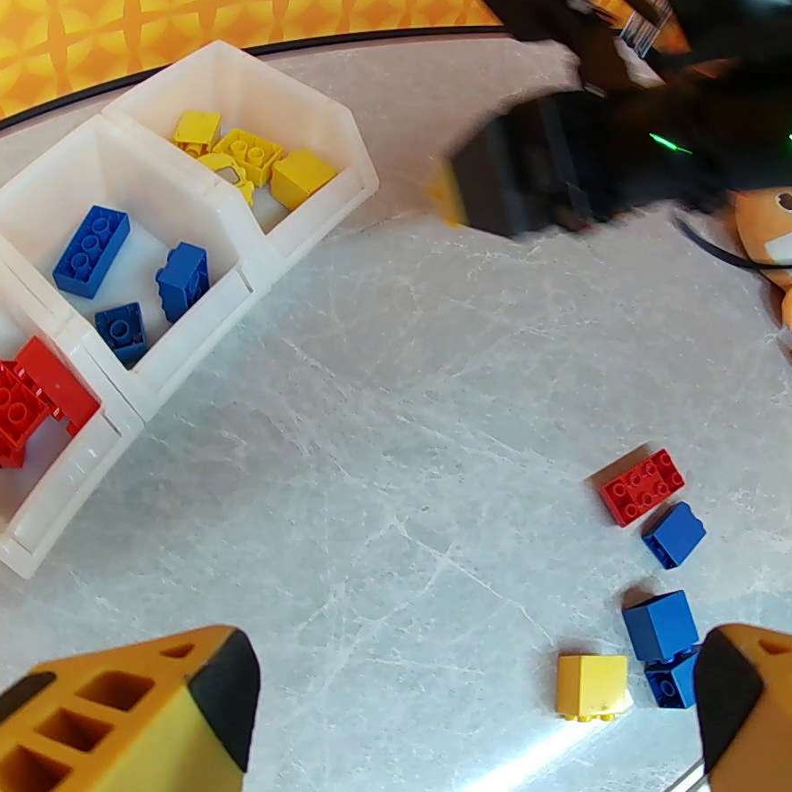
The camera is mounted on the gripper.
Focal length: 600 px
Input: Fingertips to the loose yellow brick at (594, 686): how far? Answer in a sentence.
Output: The separation between the fingertips and the loose yellow brick at (594, 686) measures 27 cm.
